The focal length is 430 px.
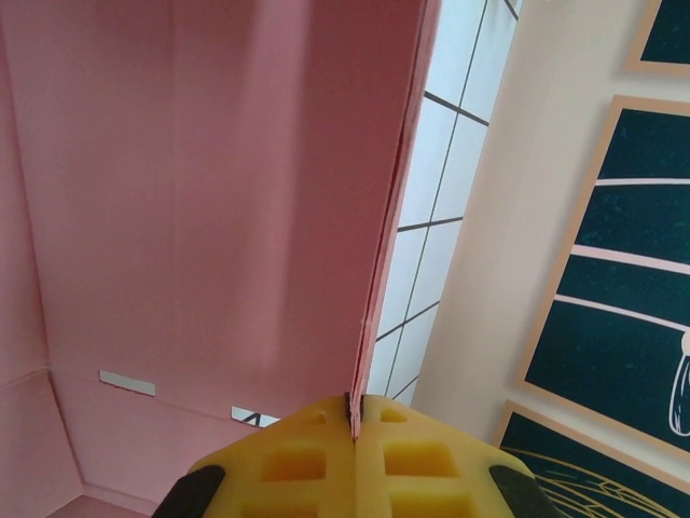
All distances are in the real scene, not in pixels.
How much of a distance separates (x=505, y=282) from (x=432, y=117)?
0.805 feet

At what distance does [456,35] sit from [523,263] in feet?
0.871

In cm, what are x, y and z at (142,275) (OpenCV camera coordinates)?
(-6.1, 0.4, 12.8)

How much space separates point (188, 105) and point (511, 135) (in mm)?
431

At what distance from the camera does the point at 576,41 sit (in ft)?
1.377

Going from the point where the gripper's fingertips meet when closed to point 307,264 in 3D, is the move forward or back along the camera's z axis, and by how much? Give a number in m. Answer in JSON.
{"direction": "forward", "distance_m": 0.018}

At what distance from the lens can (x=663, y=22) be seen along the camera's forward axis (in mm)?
385

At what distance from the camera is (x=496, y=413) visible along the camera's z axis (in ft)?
1.707

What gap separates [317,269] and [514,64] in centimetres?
43.9

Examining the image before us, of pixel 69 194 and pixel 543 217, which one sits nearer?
pixel 69 194

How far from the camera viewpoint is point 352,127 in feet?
0.318

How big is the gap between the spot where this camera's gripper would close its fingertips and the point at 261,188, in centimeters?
6.0

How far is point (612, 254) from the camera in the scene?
16.99 inches

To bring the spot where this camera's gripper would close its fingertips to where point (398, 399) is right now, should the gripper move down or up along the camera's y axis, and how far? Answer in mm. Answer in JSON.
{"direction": "down", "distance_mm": 121}

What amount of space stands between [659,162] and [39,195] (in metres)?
0.484

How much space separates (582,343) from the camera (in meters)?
0.459

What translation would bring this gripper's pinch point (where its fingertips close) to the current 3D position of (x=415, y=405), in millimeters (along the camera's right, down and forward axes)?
(90, 150, 461)

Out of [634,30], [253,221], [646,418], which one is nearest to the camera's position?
[253,221]

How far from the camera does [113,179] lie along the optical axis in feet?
0.396

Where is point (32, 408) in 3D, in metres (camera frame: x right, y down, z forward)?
(-0.102, 0.047, 0.138)

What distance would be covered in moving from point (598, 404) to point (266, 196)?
489mm

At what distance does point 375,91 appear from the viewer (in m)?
0.093

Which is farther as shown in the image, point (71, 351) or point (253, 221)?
point (71, 351)

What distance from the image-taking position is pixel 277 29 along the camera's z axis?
3.65 inches

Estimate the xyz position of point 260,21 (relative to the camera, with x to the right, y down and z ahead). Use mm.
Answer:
(-19, -53, 93)

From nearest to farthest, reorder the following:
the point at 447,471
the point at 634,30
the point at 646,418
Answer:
the point at 447,471 < the point at 634,30 < the point at 646,418

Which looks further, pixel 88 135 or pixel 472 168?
pixel 472 168
